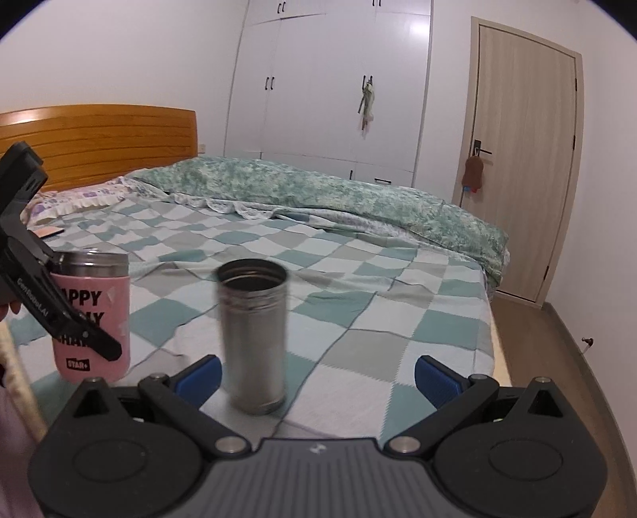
please estimate depth for the green floral quilt near (339, 191)
(Unit: feet) No need to be exact. Tell me briefly.
Approximately 3 feet.

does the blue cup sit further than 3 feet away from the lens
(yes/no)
I'd need a view that shows the blue cup, and this one doesn't.

